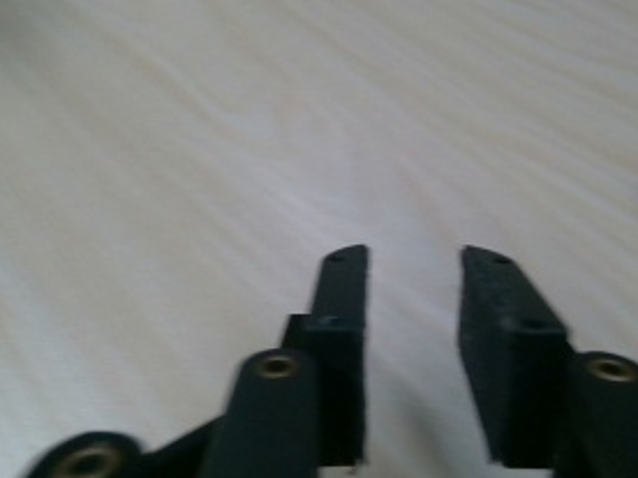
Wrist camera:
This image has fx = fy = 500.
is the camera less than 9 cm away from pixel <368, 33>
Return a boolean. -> False
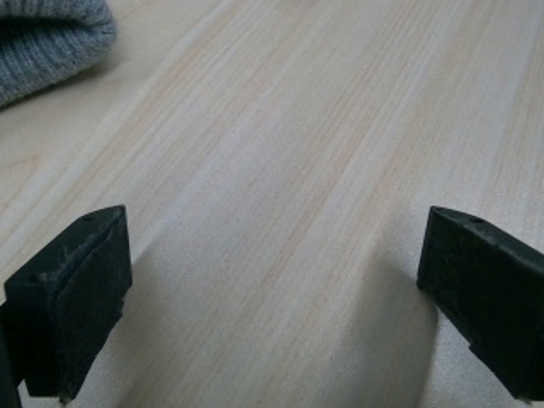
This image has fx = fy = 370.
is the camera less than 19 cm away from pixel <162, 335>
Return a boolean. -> True
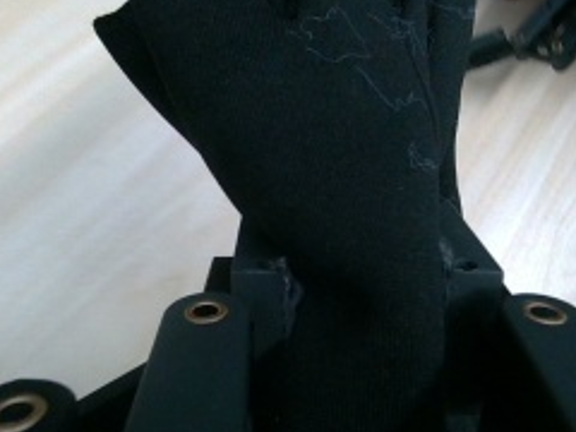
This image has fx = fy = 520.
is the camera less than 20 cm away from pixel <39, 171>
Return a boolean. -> False
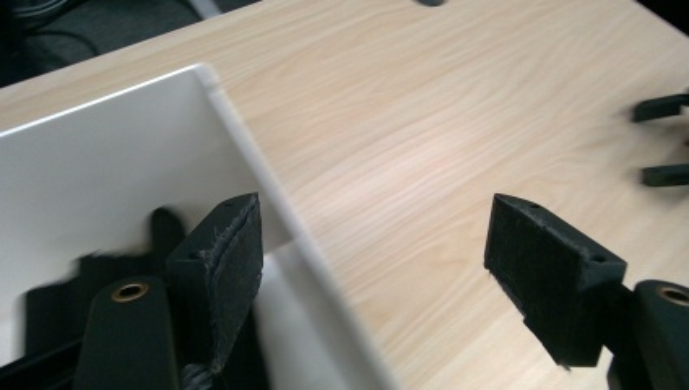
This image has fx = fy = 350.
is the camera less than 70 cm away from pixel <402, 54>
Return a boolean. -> True
